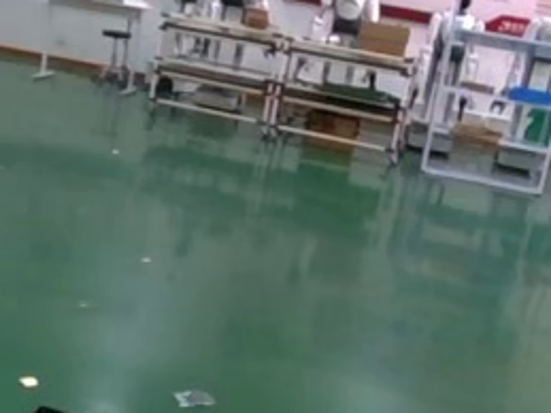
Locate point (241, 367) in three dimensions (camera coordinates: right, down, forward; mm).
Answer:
(-113, 518, 2688)

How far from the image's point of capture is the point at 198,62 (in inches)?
266.14

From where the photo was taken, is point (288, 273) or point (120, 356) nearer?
point (120, 356)

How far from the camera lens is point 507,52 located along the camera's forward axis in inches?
255.55

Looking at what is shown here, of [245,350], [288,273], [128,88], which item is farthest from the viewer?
[128,88]

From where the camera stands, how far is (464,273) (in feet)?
13.473

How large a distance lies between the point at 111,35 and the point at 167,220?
140.15 inches

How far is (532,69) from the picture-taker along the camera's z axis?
20.520 feet

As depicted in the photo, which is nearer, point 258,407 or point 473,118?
point 258,407

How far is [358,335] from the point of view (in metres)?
3.122

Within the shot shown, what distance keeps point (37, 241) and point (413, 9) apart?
4.485 m

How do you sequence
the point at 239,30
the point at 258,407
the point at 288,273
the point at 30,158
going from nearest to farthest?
the point at 258,407 < the point at 288,273 < the point at 30,158 < the point at 239,30

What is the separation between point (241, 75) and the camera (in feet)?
21.657

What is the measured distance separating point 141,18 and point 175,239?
3884 millimetres

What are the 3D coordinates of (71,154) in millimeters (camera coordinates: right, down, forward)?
(-1206, -307, 4860)

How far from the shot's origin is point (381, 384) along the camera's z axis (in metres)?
2.784

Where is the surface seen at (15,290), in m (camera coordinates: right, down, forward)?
(-0.914, 0.295, 2.881)

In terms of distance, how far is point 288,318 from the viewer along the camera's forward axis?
3.147m

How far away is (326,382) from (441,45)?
4262mm

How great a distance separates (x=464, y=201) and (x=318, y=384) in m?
3.254

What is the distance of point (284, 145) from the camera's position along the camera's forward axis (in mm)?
6355

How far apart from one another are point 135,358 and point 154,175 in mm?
2315

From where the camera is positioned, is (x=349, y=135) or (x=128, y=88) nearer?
(x=349, y=135)
